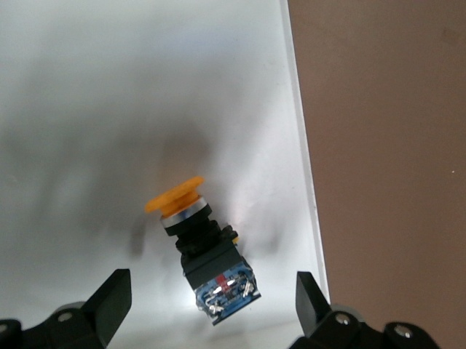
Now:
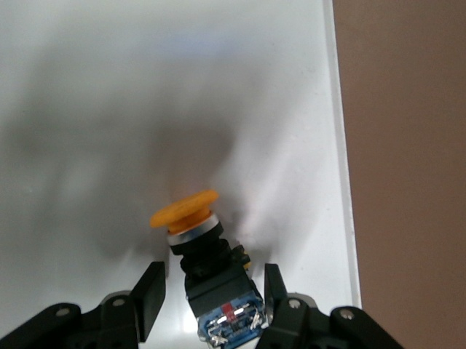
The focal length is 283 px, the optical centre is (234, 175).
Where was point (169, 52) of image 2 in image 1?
[143, 50]
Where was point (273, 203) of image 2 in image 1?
[243, 183]
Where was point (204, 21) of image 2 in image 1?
[174, 21]
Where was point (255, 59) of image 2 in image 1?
[221, 55]
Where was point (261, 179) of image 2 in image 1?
[232, 162]
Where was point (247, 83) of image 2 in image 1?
[215, 76]
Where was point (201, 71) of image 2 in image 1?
[173, 66]
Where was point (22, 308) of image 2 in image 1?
[13, 289]
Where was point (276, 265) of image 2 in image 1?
on the gripper
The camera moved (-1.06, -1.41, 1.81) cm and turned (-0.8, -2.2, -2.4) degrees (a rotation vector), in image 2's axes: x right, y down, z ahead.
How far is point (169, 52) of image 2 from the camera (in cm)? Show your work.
In image 1: (143, 50)
Lens distortion: small
With the camera's turn undone = (143, 50) rotated by (0.8, 2.2, 2.4) degrees = (160, 43)
Shift in x = 160 - 169 = -9 px, too small to triangulate
Depth by eye ≈ 16.6 cm
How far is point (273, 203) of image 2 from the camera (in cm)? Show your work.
In image 1: (243, 183)
Lens distortion: small
With the camera's turn undone = (243, 183) rotated by (0.8, 2.2, 2.4) degrees = (254, 180)
Shift in y = 180 - 203 = -23 px
Pixels from centre = 180 - 175 = 5 px
Depth = (focal length * move down - pixels from centre * move ahead) / shift = (283 * (-1.41) - 5 * 1.81) / (-23) = (-399.03 - 9.05) / (-23) = -408.08 / (-23) = 17.7 cm
